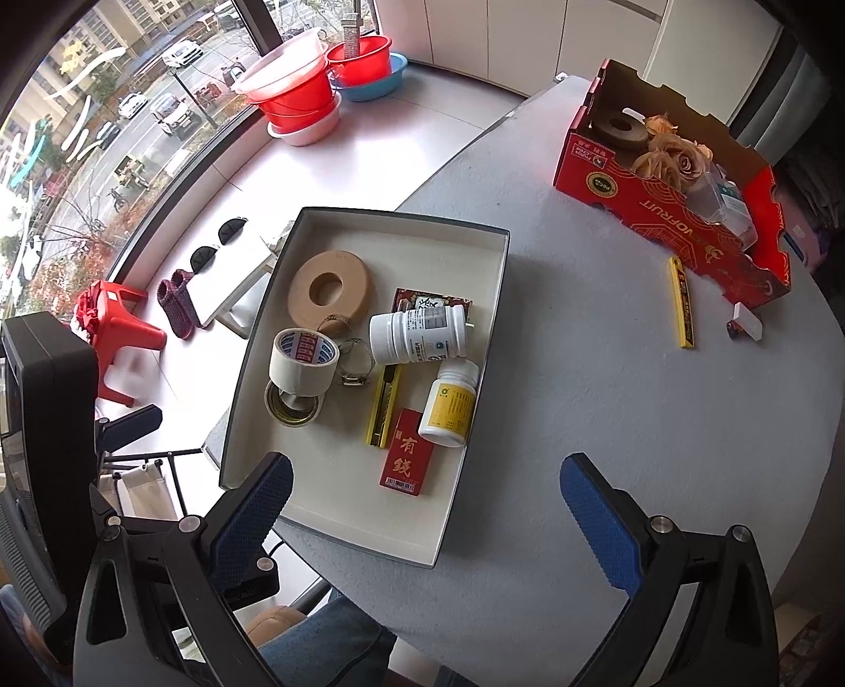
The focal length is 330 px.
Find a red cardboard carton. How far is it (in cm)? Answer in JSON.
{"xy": [594, 173], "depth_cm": 24.6}
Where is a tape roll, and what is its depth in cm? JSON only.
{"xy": [341, 268], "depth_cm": 28.2}
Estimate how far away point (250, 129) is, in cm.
98.5
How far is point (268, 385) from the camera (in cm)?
23.7
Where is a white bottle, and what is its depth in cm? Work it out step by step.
Position in the image: (421, 335)
Edge pixels: (370, 341), (466, 329)
Size in pixels = sqrt((466 - 370)^2 + (341 - 329)^2) = 97 px
True size ≈ 6.8 cm
Depth = focal length * true size / size in pixels = 330 * 6.8 / 97 = 23.1 cm
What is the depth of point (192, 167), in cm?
91.5
